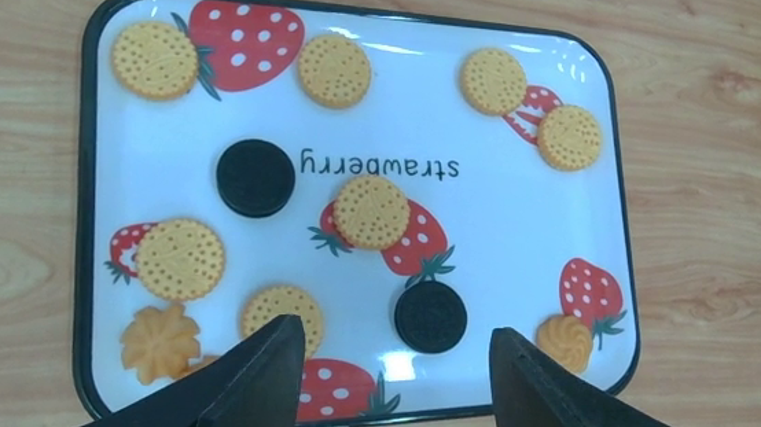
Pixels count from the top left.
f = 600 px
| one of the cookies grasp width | 4.7 centimetres |
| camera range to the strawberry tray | 36.5 centimetres |
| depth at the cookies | 37.3 centimetres |
